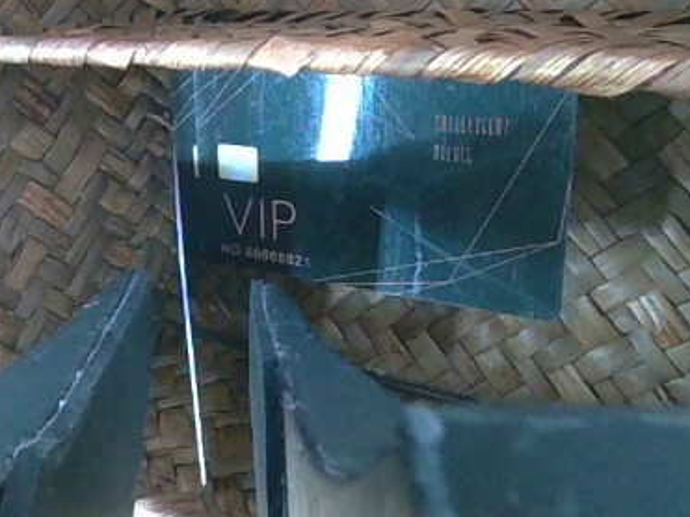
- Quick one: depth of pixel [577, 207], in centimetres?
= 18.6
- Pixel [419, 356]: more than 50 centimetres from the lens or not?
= nope
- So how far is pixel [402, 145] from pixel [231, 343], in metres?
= 0.090
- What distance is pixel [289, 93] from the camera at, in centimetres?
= 17.4
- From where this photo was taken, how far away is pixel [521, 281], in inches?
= 6.5
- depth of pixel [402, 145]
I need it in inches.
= 6.6
